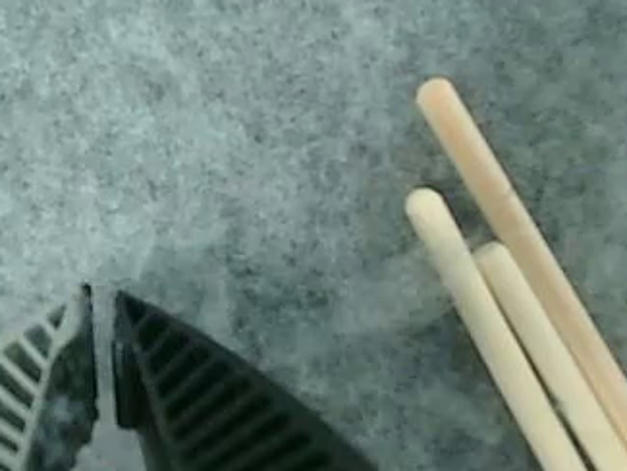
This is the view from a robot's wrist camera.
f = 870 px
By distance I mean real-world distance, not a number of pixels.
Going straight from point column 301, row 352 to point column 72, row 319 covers 4.1 centimeters.
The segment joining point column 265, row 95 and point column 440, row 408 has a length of 5.8 centimeters.
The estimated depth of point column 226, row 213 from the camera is 13.5 centimeters.
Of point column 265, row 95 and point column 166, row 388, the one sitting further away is point column 265, row 95.
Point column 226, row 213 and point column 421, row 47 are 4.0 centimeters apart.
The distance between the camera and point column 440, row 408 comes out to 14.7 centimeters.
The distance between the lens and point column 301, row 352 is 14.0 centimeters.
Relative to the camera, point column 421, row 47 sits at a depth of 13.9 centimeters.
